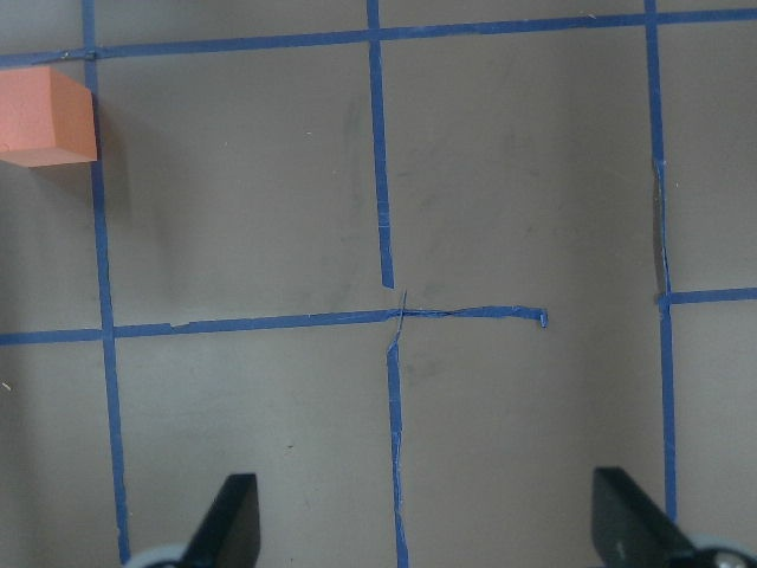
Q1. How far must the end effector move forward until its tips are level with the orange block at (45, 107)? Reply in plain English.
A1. In the gripper's forward direction, the gap from the tips to the orange block at (45, 107) measures 26.7 centimeters.

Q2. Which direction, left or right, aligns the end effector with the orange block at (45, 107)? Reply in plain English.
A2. In this image, the orange block at (45, 107) sits on the gripper's left.

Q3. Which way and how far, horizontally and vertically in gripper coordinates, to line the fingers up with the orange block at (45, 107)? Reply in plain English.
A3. The alignment correction needed for the orange block at (45, 107) in the gripper frame is 26.7 centimeters to the left and 16.5 centimeters up.

